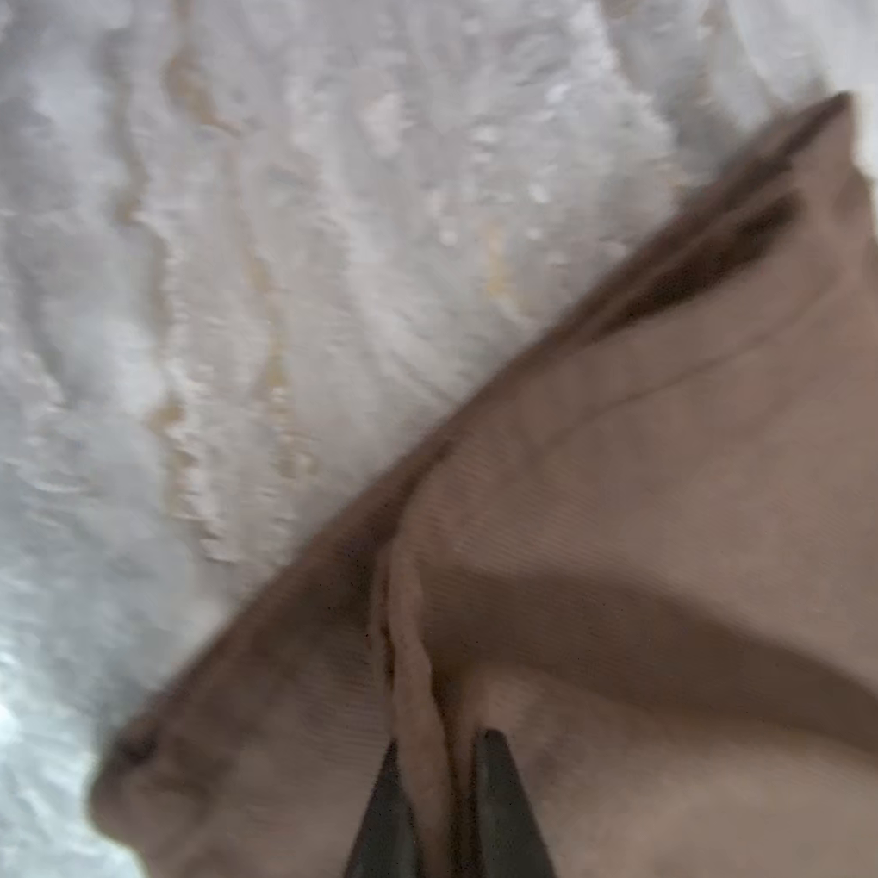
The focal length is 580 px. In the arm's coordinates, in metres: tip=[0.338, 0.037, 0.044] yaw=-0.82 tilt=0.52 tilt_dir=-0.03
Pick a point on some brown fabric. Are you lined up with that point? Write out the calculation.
Brown fabric: pixel (750, 547)
Where the gripper would land: (439, 771)
Offset right in the image ~ 0.093 m
Offset up in the image ~ 0.018 m
Image right, in the arm's axes = (cos(yaw), sin(yaw)) = (cos(-0.82), sin(-0.82)) = (0.682, -0.731)
Image up, in the arm's axes = (-sin(yaw), cos(yaw)) = (0.731, 0.682)
Move = offset right * image right + offset up * image up = 0.093 * (0.682, -0.731) + 0.018 * (0.731, 0.682) = (0.077, -0.056) m
New position = tip + move = (0.338, 0.037) + (0.077, -0.056) = (0.415, -0.019) m
Distance to move = sqrt(0.077**2 + (-0.056)**2) = 0.095 m
Lined up (within 0.02 m)? 0.095 >= 0.02, so no
